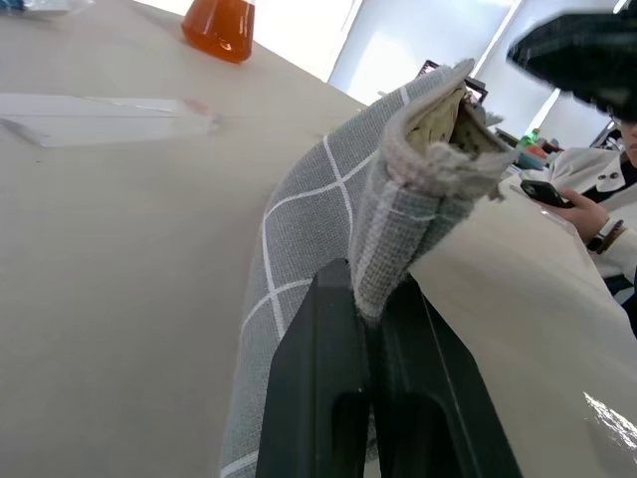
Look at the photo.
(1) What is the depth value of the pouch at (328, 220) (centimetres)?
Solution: 11.8
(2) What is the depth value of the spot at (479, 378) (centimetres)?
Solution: 6.0
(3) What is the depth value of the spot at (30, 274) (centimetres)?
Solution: 14.6
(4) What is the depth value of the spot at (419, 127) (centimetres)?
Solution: 7.2
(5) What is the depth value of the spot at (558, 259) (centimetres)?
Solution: 48.2
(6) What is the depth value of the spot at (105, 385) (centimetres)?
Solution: 12.3
